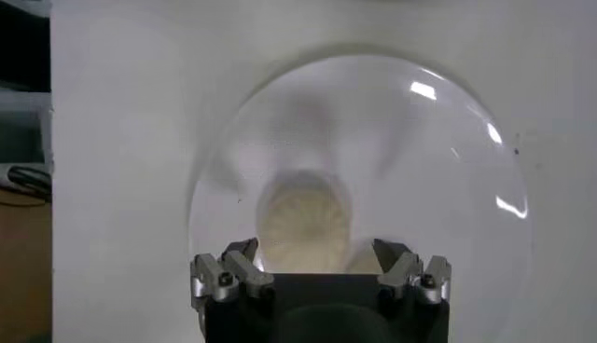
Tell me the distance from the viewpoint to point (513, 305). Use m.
Somewhere near 0.306 metres.
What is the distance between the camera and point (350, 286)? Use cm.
Around 15.4 centimetres.
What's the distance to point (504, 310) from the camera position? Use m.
0.302 metres from the camera.
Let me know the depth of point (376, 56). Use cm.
Around 26.0 centimetres.
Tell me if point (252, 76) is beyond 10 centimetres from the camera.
yes
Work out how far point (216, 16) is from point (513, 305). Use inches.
It comes to 15.7 inches.
